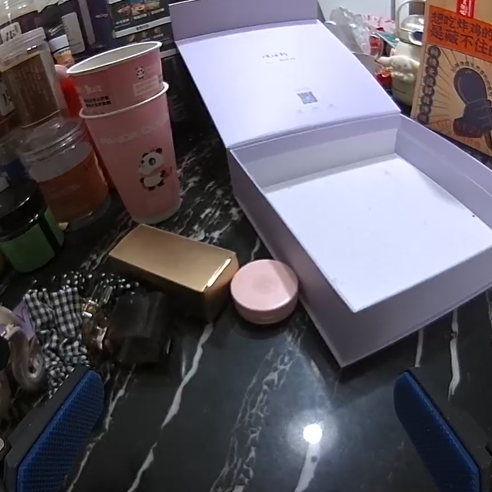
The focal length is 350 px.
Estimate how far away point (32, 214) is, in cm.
30.2
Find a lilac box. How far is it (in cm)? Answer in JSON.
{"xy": [391, 226], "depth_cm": 31.6}
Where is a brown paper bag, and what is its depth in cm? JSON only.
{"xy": [490, 52], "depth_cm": 24.4}
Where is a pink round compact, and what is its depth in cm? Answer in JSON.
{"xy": [263, 288], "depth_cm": 25.7}
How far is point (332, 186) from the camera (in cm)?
36.7
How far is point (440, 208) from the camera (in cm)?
32.7
